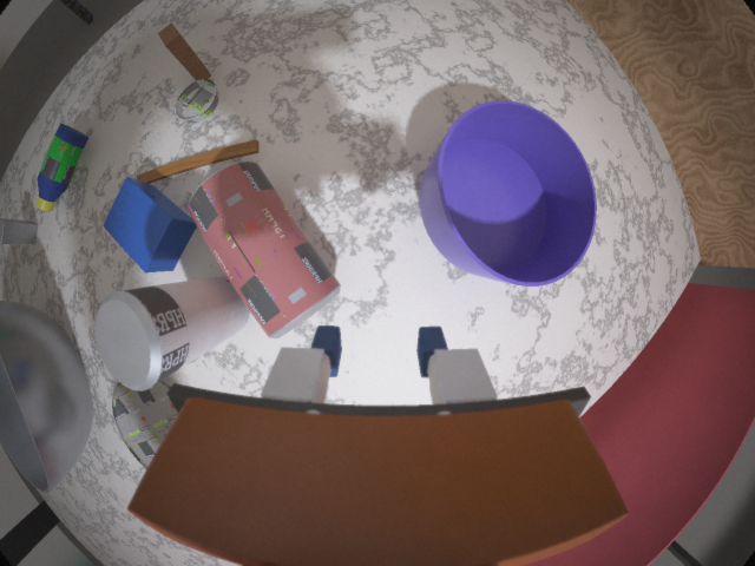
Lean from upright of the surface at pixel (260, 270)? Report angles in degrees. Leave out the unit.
89
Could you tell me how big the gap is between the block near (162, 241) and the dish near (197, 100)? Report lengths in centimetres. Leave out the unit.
7.1
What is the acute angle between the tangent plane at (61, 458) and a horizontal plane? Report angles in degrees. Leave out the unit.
86
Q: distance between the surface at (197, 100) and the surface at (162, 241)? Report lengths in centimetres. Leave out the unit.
15.5
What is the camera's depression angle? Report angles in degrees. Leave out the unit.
84
